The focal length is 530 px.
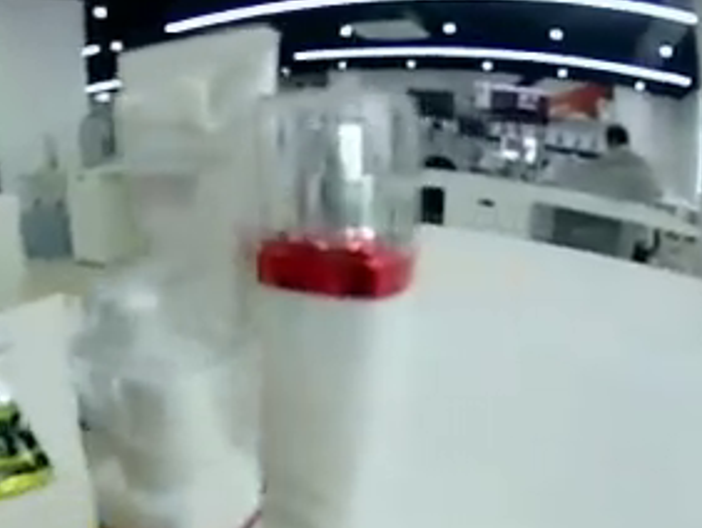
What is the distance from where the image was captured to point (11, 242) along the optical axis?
5.826 ft

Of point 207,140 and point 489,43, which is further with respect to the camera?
point 489,43

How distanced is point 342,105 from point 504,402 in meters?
0.266

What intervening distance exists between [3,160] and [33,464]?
13.586ft

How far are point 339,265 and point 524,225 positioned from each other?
7.239ft

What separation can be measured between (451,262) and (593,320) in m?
0.239

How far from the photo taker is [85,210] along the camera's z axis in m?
3.229

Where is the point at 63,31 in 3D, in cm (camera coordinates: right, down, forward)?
(-226.2, -213.2, 369.7)

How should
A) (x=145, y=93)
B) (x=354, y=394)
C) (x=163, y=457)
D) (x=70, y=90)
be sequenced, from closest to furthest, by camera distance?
1. (x=163, y=457)
2. (x=354, y=394)
3. (x=145, y=93)
4. (x=70, y=90)

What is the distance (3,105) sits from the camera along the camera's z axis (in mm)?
3326

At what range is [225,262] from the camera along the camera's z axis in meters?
0.145

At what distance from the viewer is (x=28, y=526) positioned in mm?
171

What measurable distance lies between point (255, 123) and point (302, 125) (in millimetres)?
16

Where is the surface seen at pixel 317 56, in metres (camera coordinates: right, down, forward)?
(-0.231, -2.208, 5.270)

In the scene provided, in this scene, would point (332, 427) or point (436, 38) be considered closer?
point (332, 427)

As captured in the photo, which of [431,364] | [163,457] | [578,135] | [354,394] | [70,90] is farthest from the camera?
[578,135]

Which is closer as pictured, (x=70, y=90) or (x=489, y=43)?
(x=70, y=90)

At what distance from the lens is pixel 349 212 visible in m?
0.125

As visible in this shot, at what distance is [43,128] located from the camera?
3.626 meters

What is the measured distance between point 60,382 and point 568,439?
1.098ft

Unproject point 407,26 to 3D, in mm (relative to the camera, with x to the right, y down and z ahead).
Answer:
(740, -2497, 5143)

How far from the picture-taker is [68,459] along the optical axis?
0.224m

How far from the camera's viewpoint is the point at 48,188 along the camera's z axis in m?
3.621
